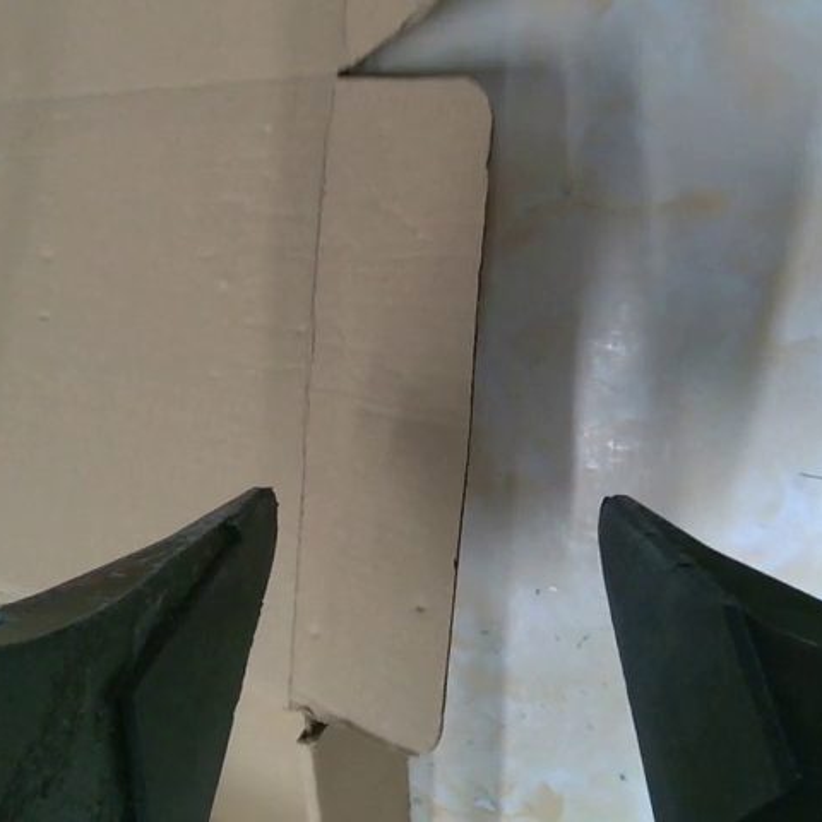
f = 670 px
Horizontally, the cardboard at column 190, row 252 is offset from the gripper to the left.
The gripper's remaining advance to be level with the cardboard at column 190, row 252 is 11 cm.
